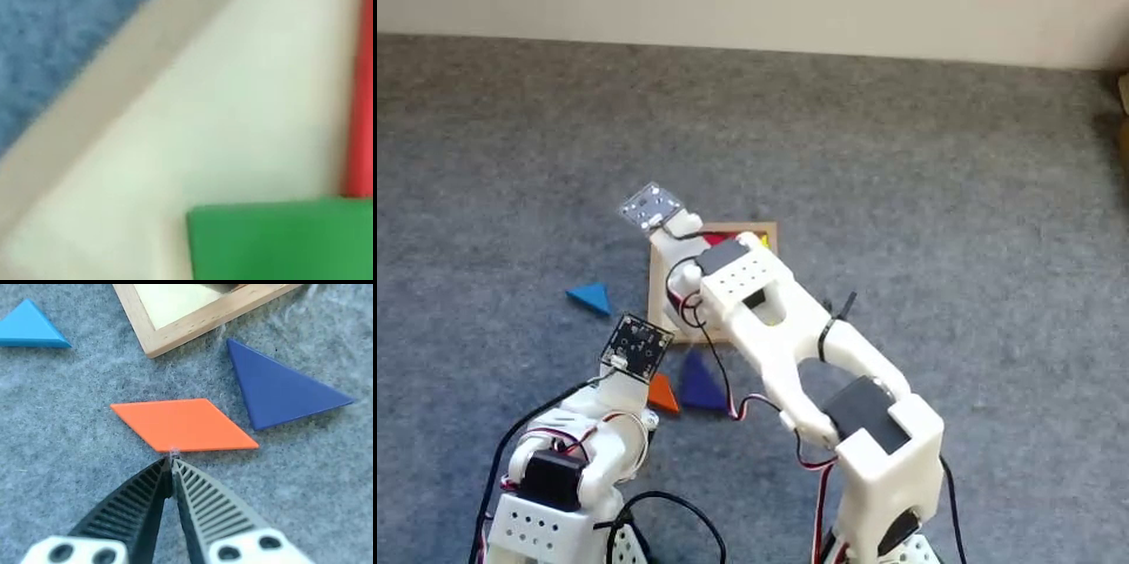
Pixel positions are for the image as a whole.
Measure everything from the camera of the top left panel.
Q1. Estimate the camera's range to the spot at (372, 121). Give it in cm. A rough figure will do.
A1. about 12 cm

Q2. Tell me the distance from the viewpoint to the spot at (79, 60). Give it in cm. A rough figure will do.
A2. about 13 cm

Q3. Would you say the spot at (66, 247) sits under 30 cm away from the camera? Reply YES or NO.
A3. YES

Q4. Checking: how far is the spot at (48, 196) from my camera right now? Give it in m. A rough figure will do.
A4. about 0.12 m

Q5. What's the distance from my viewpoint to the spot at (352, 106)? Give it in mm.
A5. about 124 mm

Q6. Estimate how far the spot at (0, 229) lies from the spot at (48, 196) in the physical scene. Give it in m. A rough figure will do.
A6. about 0.01 m

